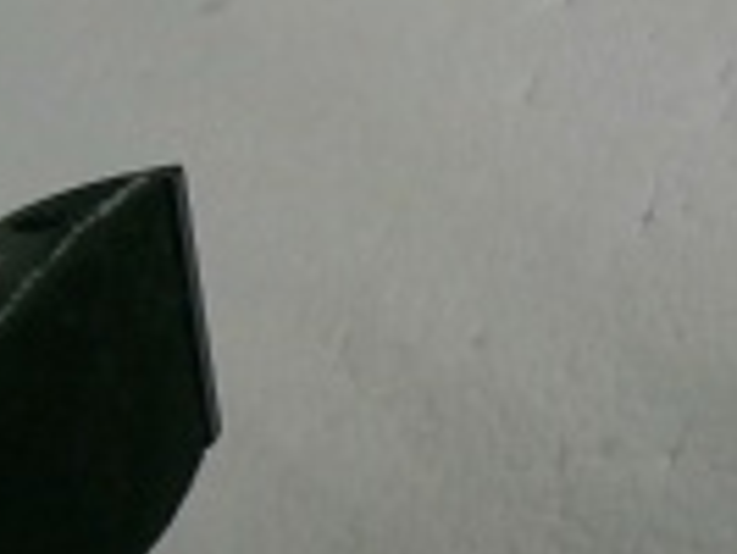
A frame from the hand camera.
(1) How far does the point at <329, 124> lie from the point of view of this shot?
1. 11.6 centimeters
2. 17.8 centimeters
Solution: 2
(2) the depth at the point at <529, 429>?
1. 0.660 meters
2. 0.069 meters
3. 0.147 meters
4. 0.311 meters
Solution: 3
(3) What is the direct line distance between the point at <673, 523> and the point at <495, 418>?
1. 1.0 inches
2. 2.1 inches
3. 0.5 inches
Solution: 1
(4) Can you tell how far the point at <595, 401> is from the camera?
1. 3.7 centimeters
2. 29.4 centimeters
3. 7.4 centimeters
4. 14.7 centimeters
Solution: 4
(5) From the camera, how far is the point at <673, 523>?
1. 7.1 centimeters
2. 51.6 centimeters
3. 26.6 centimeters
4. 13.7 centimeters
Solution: 4
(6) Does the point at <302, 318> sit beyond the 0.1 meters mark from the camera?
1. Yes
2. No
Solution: 1
